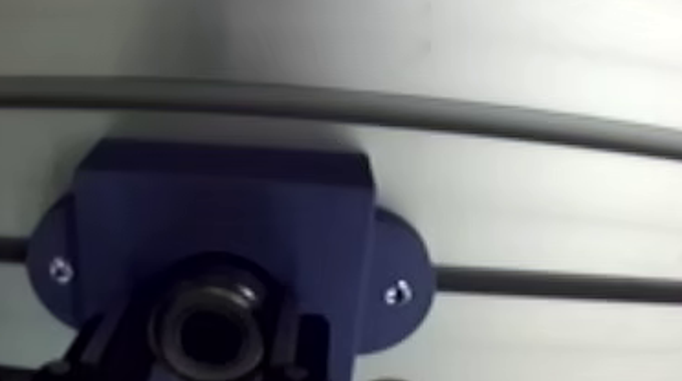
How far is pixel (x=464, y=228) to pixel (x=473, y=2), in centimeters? 6.5
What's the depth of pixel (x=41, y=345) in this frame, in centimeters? 21.1
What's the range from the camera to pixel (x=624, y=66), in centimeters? 18.3
